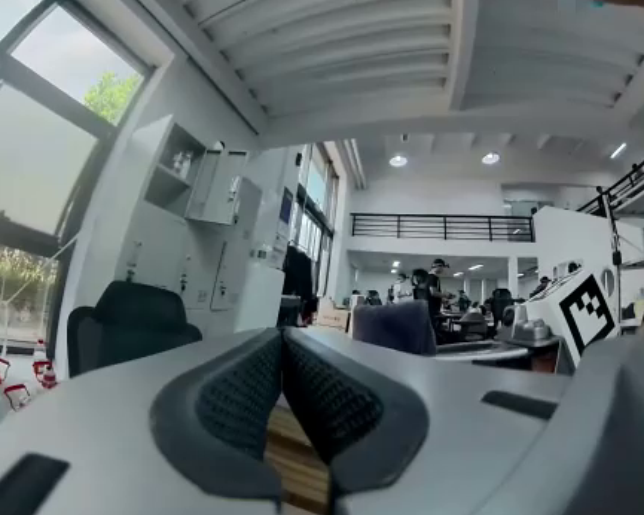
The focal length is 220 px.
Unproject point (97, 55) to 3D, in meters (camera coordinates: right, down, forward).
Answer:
(-1.526, -1.367, 0.689)

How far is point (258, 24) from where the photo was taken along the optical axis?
1.109m

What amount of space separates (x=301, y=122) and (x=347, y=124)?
51.7 centimetres

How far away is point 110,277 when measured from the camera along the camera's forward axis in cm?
68.6

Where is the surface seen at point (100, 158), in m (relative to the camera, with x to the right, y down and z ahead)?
(-1.425, -0.599, 0.939)

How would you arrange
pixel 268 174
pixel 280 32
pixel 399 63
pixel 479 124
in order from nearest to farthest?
pixel 280 32 → pixel 399 63 → pixel 479 124 → pixel 268 174

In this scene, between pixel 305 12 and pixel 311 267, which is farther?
pixel 311 267

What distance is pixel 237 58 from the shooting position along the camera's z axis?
1420mm

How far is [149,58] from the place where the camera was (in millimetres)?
1005

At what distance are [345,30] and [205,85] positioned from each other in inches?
49.14

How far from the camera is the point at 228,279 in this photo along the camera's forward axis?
1.401m

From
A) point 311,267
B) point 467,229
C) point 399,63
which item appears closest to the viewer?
point 399,63

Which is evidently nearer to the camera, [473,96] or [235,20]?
[235,20]

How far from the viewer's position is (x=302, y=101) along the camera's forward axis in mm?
1980

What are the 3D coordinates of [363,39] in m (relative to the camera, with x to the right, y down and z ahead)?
(0.402, -1.648, 1.274)

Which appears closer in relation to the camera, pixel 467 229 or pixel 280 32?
pixel 280 32

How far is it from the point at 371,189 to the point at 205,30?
5.539 m

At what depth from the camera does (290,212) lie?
3.232 metres

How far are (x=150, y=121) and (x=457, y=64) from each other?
221.1 centimetres

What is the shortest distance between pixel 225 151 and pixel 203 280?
75.6 centimetres

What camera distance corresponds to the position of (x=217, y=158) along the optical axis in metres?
1.070

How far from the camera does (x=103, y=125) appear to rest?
2.952 ft

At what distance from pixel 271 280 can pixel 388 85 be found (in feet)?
6.807
